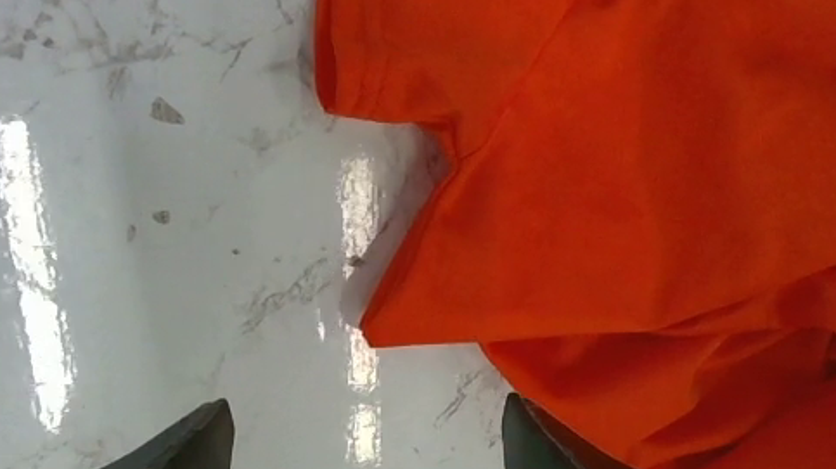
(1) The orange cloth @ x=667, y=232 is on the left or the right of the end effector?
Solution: Right.
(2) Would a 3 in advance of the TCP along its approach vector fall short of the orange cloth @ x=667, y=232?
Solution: Yes.
